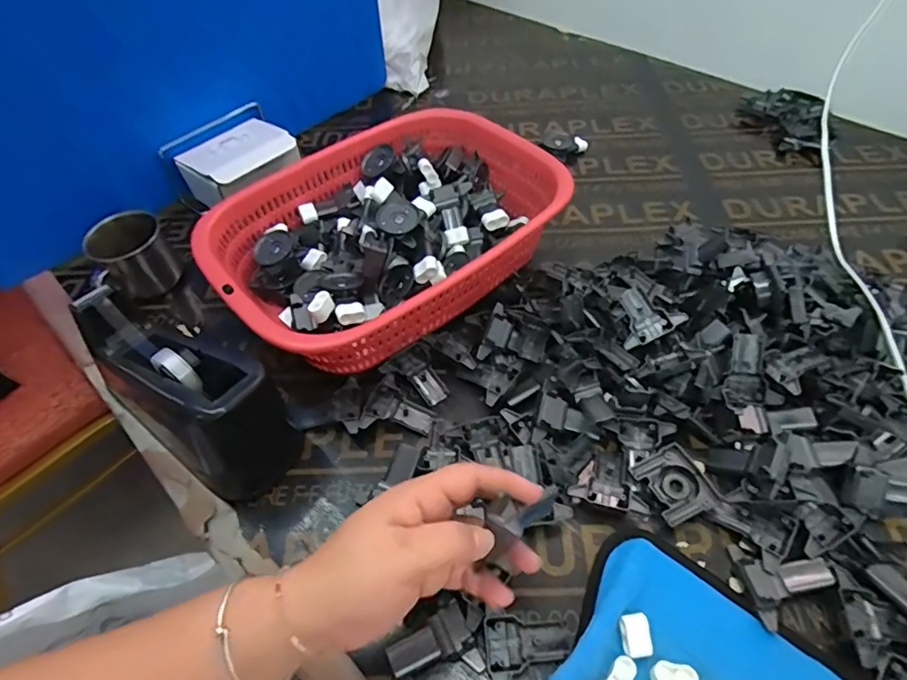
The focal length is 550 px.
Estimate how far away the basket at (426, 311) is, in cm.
56.7
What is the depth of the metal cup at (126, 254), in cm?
60.1
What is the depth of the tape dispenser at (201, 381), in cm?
45.8
